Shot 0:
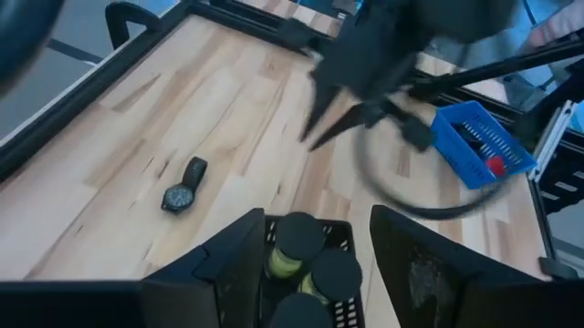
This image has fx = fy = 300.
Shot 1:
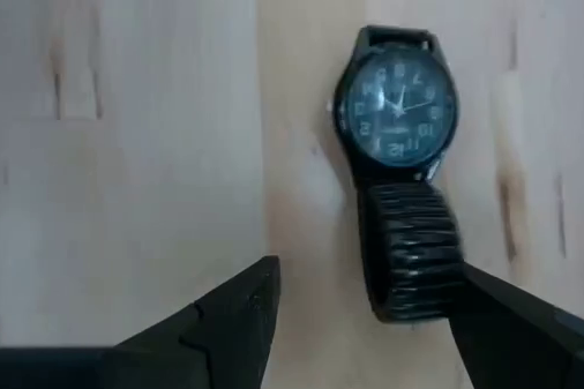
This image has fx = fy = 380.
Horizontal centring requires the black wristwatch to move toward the left.
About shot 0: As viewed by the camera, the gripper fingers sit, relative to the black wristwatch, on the right.
